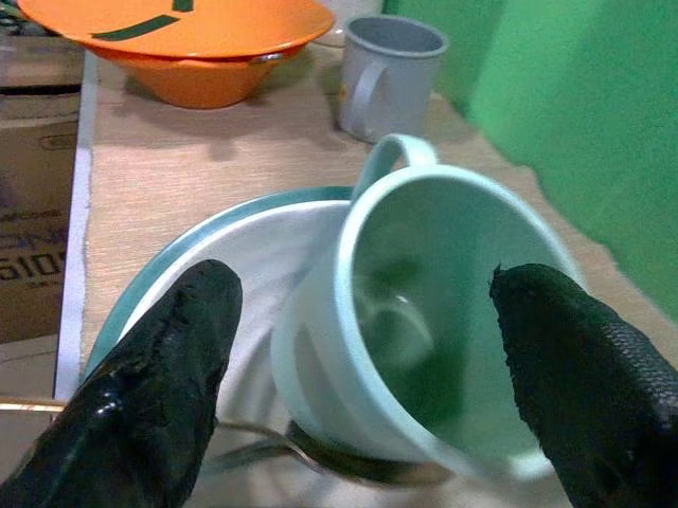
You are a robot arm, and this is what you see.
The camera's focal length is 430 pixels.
- less depth (the point at 393,145 vs the point at 179,174): The point at 393,145.
- less depth (the point at 70,261 vs the point at 428,357): The point at 428,357.
- less depth (the point at 539,398 vs the point at 324,91): The point at 539,398.
